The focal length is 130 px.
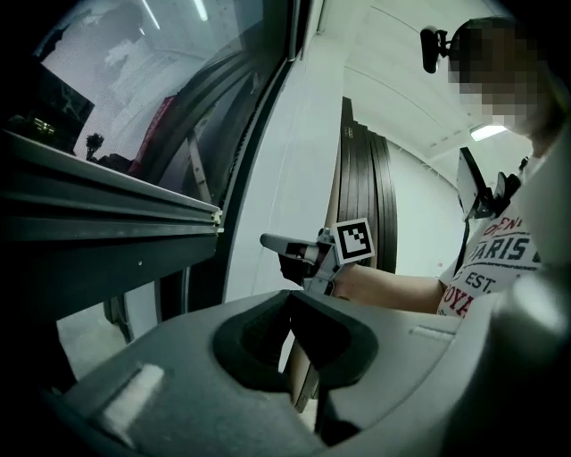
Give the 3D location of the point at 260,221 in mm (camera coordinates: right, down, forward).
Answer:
(-75, -15, 380)

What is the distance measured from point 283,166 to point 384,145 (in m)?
0.665

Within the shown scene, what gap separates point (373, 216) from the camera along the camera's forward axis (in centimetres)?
58.0

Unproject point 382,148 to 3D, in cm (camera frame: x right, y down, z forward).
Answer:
(53.3, -44.0, 59.8)

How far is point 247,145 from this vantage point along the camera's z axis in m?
0.347

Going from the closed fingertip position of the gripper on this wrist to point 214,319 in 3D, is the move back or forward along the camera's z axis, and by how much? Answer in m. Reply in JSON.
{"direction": "back", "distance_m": 0.054}

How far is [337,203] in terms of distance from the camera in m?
0.457

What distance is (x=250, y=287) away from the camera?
0.371 meters

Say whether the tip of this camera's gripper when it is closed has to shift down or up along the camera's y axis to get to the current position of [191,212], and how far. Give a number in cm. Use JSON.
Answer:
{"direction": "up", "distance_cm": 7.8}

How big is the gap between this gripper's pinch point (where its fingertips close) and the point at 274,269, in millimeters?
282

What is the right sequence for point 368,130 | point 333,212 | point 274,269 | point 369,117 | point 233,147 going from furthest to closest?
point 369,117 > point 368,130 > point 333,212 > point 274,269 > point 233,147

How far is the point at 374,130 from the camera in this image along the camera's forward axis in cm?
149.7

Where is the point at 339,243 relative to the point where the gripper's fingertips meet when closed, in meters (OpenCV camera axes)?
(0.073, -0.028, 0.089)

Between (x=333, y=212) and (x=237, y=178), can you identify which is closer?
(x=237, y=178)

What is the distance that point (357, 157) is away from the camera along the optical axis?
0.578 metres

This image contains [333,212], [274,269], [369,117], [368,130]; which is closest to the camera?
[274,269]

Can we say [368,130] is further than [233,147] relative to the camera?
Yes

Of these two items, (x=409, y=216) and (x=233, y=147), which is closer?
(x=233, y=147)

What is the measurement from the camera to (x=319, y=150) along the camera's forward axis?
0.396 metres

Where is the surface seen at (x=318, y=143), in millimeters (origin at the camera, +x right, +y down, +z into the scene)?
(102, -277, 397)

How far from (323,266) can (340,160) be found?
0.433 metres

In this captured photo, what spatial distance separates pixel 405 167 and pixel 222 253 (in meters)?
2.552

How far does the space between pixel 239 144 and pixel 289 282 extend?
0.413m

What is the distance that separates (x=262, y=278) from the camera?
376 mm

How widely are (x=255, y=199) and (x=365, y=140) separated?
2.211ft

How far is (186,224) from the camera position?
19.1 cm

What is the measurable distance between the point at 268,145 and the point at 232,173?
16.9cm
